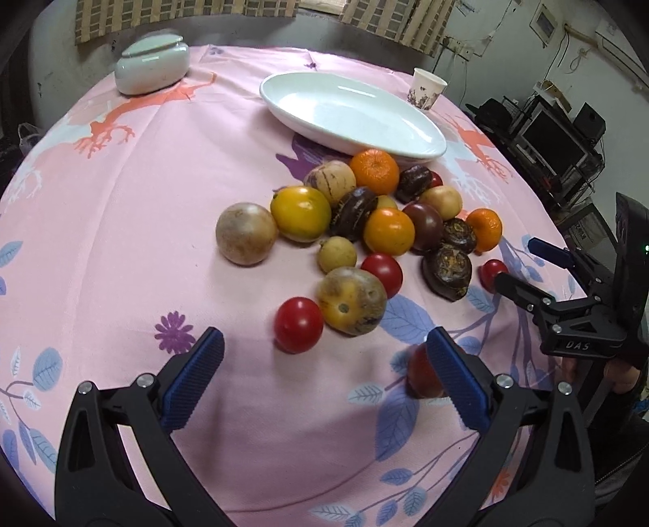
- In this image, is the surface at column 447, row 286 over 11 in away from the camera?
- no
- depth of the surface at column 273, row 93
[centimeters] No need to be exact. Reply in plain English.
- The estimated depth of the surface at column 273, row 93 from the camera is 27 cm.
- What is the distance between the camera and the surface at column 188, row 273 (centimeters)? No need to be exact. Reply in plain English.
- Along the camera's viewing axis, the surface at column 188, row 273 is 14 cm out.
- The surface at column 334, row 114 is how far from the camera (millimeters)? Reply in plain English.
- In camera coordinates, the surface at column 334, row 114 has a depth of 301 mm.
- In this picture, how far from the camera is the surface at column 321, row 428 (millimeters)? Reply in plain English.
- The surface at column 321, row 428 sits 115 mm from the camera.
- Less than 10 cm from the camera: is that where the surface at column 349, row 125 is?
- no
